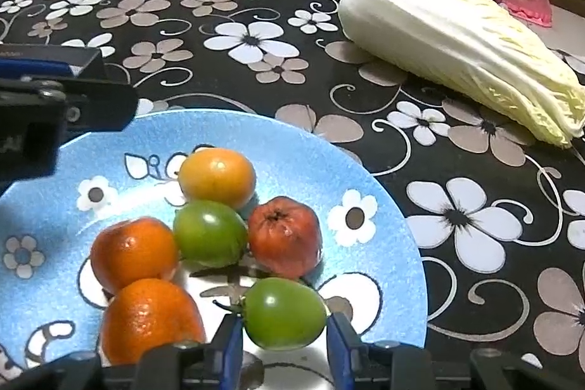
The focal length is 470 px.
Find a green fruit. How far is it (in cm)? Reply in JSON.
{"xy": [212, 236], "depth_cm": 20.5}
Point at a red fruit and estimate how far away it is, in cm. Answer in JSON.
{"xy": [286, 241], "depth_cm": 19.8}
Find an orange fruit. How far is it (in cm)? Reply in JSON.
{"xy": [152, 313], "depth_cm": 16.4}
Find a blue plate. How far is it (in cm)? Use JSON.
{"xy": [28, 302], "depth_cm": 19.9}
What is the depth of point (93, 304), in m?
0.206
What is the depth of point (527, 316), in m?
0.216
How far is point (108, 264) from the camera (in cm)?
18.6
